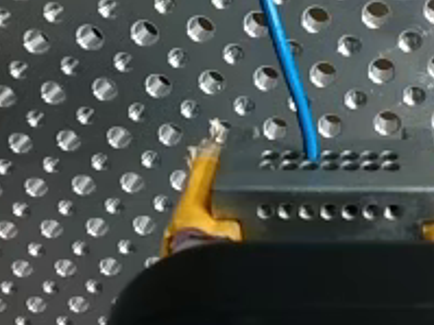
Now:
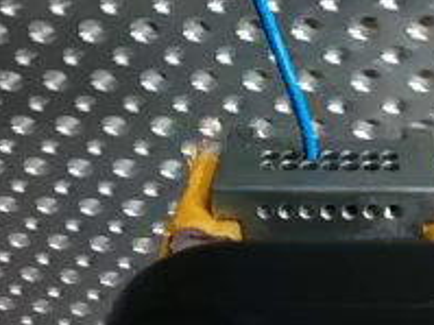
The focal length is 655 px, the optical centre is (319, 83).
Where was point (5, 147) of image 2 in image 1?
[2, 168]
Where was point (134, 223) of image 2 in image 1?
[143, 241]
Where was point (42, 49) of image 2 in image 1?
[37, 59]
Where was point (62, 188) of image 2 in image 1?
[65, 209]
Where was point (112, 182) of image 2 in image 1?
[118, 198]
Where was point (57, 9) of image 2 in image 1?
[52, 17]
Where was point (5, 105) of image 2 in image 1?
out of view
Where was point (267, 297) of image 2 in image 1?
on the gripper
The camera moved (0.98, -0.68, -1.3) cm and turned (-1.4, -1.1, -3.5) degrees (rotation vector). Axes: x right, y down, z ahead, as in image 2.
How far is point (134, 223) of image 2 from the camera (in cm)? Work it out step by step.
Same point in image 1: (143, 241)
Lens distortion: small
With the camera's turn undone = (143, 241) rotated by (1.4, 1.1, 3.5) degrees = (149, 213)
Parallax in x = 149 - 134 = 15 px
Pixels from centre = 149 - 319 = -170 px
Depth = (focal length * move right - pixels from centre * move ahead) / parallax = (655 * 0.98 - (-170) * (-1.3)) / 15 = (641.9 - 221) / 15 = 420.9 / 15 = 28.1 cm
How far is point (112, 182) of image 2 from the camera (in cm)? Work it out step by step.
Same point in image 1: (118, 198)
Lens distortion: small
With the camera's turn undone = (118, 198) rotated by (1.4, 1.1, 3.5) degrees = (126, 169)
Parallax in x = 126 - 112 = 14 px
Pixels from centre = 126 - 319 = -193 px
Depth = (focal length * move right - pixels from centre * move ahead) / parallax = (655 * 0.98 - (-193) * (-1.3)) / 14 = (641.9 - 250.9) / 14 = 391 / 14 = 27.9 cm
